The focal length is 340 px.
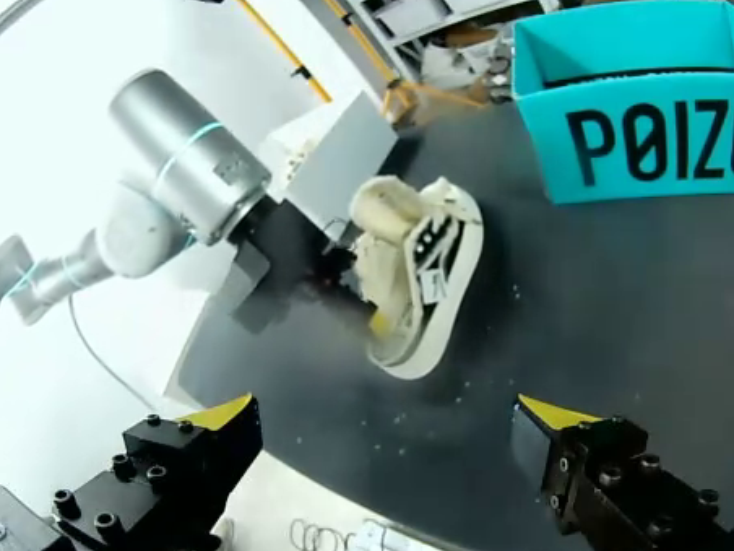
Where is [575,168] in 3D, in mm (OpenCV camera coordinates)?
(228, -120, 315)

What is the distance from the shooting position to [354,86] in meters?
2.144

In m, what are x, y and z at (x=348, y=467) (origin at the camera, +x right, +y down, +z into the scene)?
(-0.024, 0.215, 0.343)

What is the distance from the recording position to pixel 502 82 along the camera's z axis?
1475mm

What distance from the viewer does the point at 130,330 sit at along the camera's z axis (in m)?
1.336

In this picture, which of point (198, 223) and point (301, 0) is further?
point (301, 0)

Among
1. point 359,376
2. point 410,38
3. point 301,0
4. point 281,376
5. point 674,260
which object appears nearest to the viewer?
point 674,260

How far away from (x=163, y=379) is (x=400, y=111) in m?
2.234

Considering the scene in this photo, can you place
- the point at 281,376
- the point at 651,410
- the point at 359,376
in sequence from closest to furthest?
1. the point at 651,410
2. the point at 359,376
3. the point at 281,376

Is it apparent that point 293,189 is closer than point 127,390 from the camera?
Yes

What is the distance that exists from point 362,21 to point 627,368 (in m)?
2.623

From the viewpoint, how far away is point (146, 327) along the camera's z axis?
140.0 cm

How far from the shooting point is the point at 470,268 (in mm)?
392

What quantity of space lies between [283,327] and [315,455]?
0.793 ft

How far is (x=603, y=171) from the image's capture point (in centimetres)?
29.9

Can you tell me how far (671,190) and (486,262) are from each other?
25.0 cm

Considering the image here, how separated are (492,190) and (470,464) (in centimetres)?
35.6

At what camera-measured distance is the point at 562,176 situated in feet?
1.092

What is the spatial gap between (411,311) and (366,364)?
9.4cm

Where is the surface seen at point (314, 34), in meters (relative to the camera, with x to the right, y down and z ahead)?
(-0.372, -1.588, 1.852)

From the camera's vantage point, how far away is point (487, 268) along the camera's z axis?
38.6 cm

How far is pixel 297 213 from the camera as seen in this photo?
0.316 metres

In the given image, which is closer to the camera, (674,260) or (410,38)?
(674,260)
